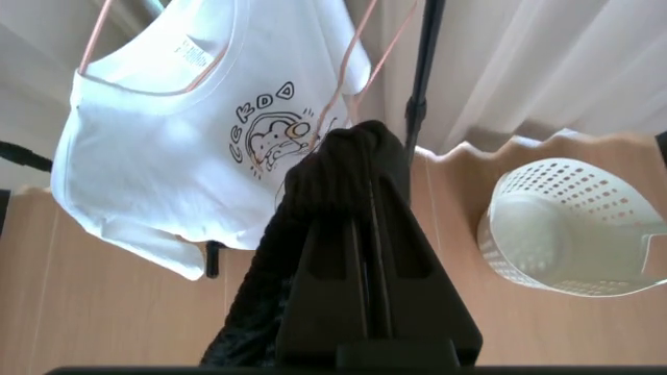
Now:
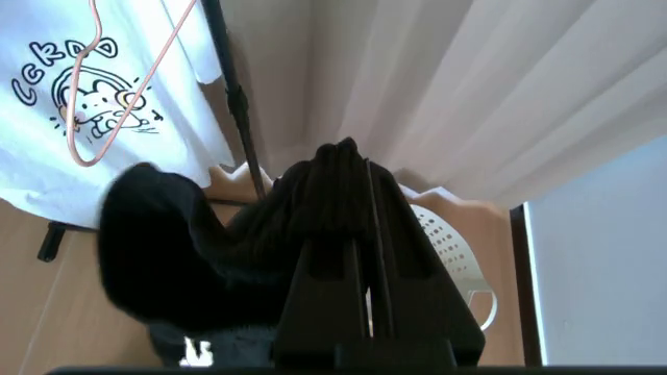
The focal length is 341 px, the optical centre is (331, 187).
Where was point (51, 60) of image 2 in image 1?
[246, 117]
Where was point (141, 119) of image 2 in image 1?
[302, 143]
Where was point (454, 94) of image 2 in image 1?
[611, 30]
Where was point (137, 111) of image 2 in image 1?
[300, 138]
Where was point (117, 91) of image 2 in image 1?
[288, 125]
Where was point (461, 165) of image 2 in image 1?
[599, 101]
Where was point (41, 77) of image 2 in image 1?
[240, 134]
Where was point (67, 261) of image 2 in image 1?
[228, 277]
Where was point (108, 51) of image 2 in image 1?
[288, 93]
